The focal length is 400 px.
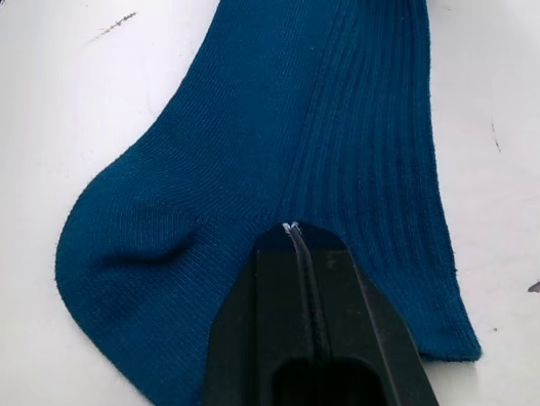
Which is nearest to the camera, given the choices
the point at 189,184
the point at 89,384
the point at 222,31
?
the point at 89,384

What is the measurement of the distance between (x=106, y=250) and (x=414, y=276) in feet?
0.23

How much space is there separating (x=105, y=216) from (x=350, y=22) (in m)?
0.10

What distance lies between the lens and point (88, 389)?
0.08 m

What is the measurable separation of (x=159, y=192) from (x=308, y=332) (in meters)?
0.05

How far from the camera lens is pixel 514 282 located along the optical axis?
0.10 metres

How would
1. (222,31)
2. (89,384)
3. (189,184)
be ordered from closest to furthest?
(89,384) < (189,184) < (222,31)

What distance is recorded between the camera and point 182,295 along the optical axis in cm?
8.8

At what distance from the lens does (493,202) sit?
0.11m

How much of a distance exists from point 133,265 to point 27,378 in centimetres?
3.1

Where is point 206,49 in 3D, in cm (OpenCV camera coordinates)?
(-2.0, -4.8, 12.4)

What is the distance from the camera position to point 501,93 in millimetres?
125

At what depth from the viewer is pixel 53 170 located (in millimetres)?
103

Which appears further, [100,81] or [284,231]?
[100,81]

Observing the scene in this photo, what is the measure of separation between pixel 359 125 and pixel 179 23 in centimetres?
6.9

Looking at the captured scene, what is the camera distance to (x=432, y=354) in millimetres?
84

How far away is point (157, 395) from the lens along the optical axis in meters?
0.08

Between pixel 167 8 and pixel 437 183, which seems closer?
pixel 437 183

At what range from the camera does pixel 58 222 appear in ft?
0.31

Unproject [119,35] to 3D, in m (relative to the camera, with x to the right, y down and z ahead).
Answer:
(-0.049, -0.055, 0.127)

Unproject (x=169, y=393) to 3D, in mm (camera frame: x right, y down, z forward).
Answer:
(-20, 38, 79)

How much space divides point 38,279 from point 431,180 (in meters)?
0.10

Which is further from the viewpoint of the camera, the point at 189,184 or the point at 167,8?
the point at 167,8
